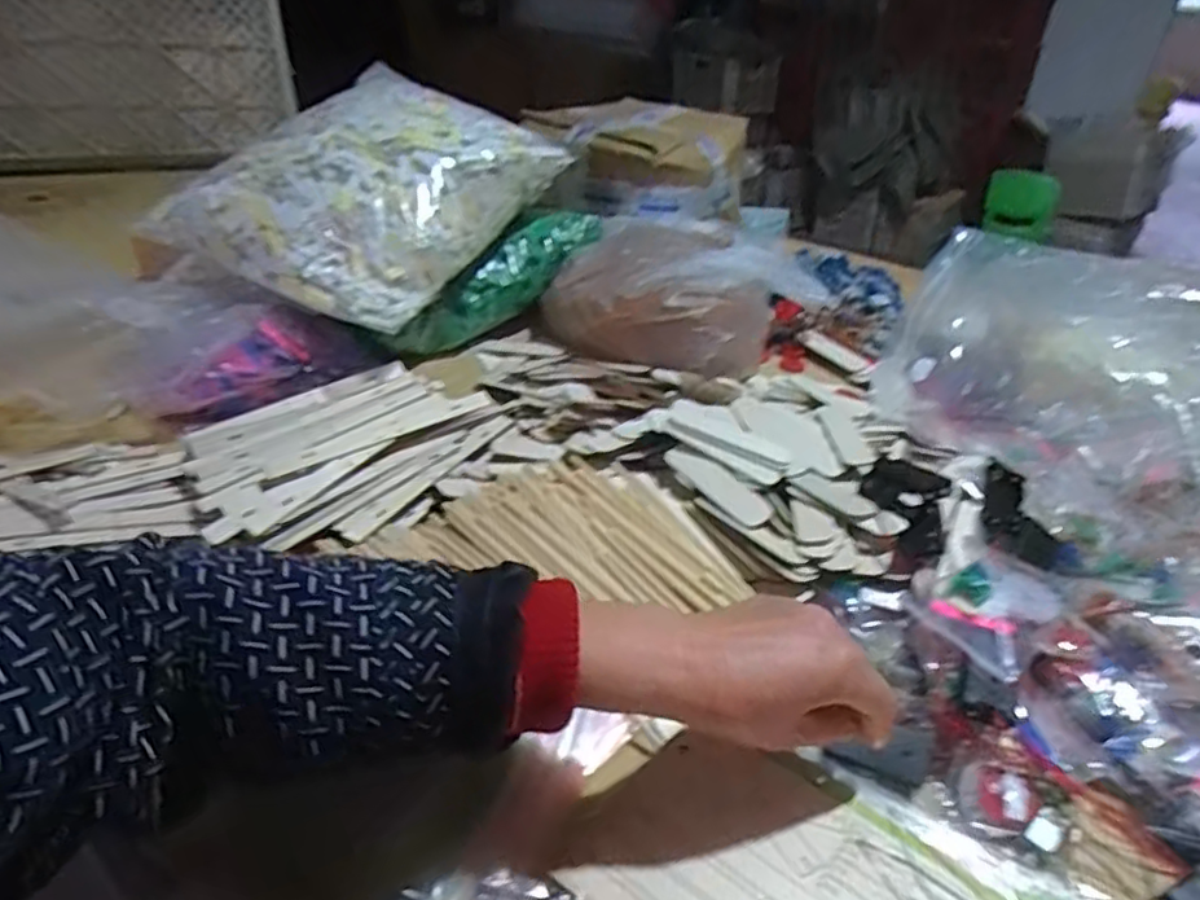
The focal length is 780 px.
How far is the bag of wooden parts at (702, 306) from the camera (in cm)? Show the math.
Edge pixels: (566, 261), (828, 304)
True size ≈ 31.0 cm
Apparent size = √((828 − 566)² + (304 − 261)²) = 266 px
Depth = focal length × true size ÷ apparent size = 780 × 31.0 ÷ 266 = 90.9 cm
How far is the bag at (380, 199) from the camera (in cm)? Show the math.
Edge pixels: (137, 233), (573, 157)
True size ≈ 45.8 cm
Apparent size = √((573 − 137)² + (233 − 157)²) = 443 px
Depth = focal length × true size ÷ apparent size = 780 × 45.8 ÷ 443 = 80.6 cm
